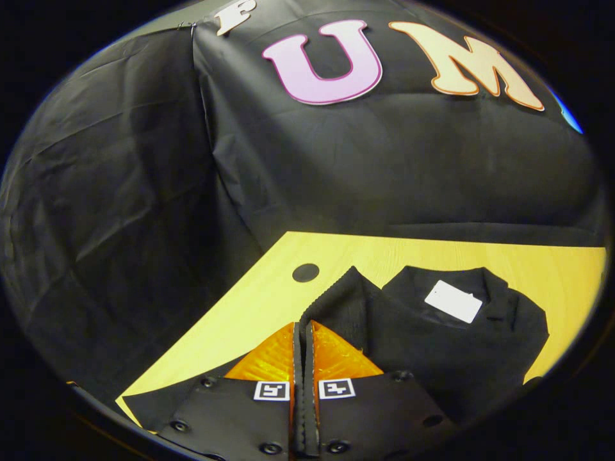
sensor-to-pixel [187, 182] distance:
572 millimetres.
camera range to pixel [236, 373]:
66 millimetres.
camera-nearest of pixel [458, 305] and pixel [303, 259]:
Pixel [458, 305].
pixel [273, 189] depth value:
625 millimetres.
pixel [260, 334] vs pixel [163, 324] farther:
Pixel [163, 324].
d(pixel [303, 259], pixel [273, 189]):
309 millimetres.
